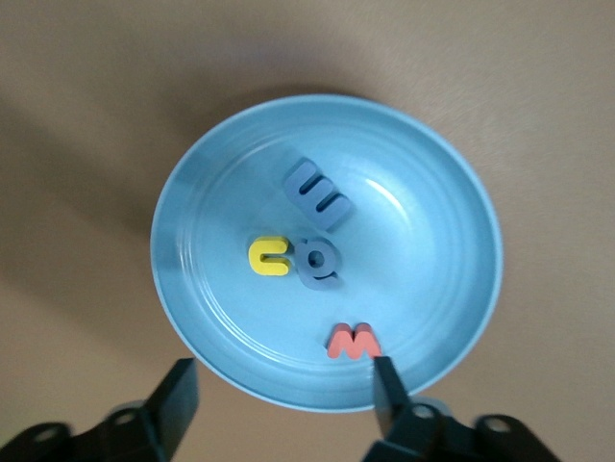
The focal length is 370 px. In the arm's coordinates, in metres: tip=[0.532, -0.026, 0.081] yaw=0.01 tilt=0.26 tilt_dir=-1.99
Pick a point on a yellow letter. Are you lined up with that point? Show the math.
Yellow letter: at (263, 265)
Where the gripper would land: (304, 285)
Error right in the image ≈ -0.024 m
Error up in the image ≈ 0.016 m
Image right, in the arm's axes = (cos(yaw), sin(yaw)) = (cos(0.01), sin(0.01)) = (1.000, 0.010)
Image up, in the arm's axes = (-sin(yaw), cos(yaw)) = (-0.010, 1.000)
Move = error right · image right + error up · image up = -0.024 · (1.000, 0.010) + 0.016 · (-0.010, 1.000) = (-0.024, 0.016) m
New position = tip + move = (0.532, -0.026) + (-0.024, 0.016) = (0.508, -0.010) m
Length of the move = √((-0.024)² + 0.016²) = 0.029 m
Lined up (within 0.02 m)? 0.029 ≥ 0.02, so no
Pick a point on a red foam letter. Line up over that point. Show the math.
Red foam letter: at (342, 341)
Where the gripper would land: (304, 285)
Error right in the image ≈ 0.025 m
Error up in the image ≈ -0.038 m
Image right, in the arm's axes = (cos(yaw), sin(yaw)) = (cos(0.01), sin(0.01)) = (1.000, 0.010)
Image up, in the arm's axes = (-sin(yaw), cos(yaw)) = (-0.010, 1.000)
Move = error right · image right + error up · image up = 0.025 · (1.000, 0.010) + (-0.038) · (-0.010, 1.000) = (0.025, -0.038) m
New position = tip + move = (0.532, -0.026) + (0.025, -0.038) = (0.557, -0.064) m
Length of the move = √(0.025² + (-0.038)²) = 0.045 m
Lined up before moving (within 0.02 m)? 0.045 ≥ 0.02, so no
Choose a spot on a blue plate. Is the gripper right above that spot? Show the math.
Blue plate: at (417, 243)
Where the gripper would land: (304, 285)
Error right in the image ≈ 0.067 m
Error up in the image ≈ 0.030 m
Image right, in the arm's axes = (cos(yaw), sin(yaw)) = (cos(0.01), sin(0.01)) = (1.000, 0.010)
Image up, in the arm's axes = (-sin(yaw), cos(yaw)) = (-0.010, 1.000)
Move = error right · image right + error up · image up = 0.067 · (1.000, 0.010) + 0.030 · (-0.010, 1.000) = (0.067, 0.031) m
New position = tip + move = (0.532, -0.026) + (0.067, 0.031) = (0.599, 0.005) m
Length of the move = √(0.067² + 0.031²) = 0.074 m
Lined up (within 0.02 m)? 0.074 ≥ 0.02, so no
